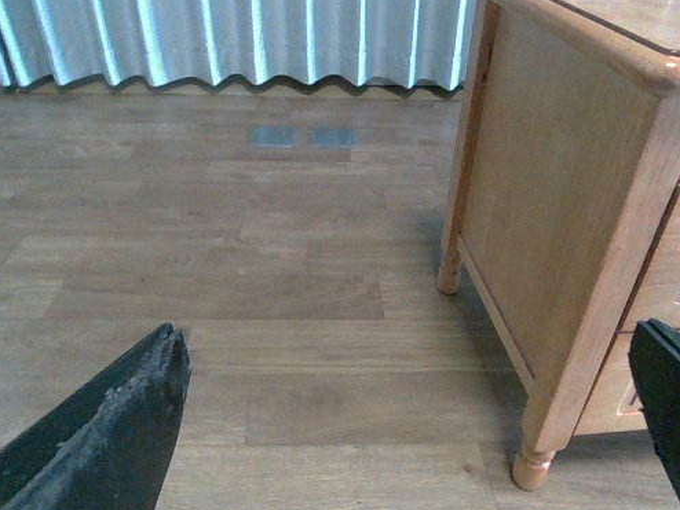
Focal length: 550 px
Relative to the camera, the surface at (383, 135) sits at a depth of 159.8 cm.
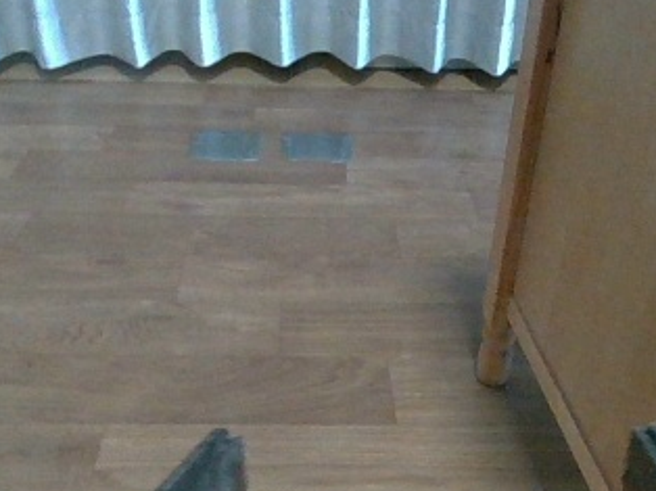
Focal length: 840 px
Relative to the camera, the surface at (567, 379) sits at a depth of 72.5 cm.
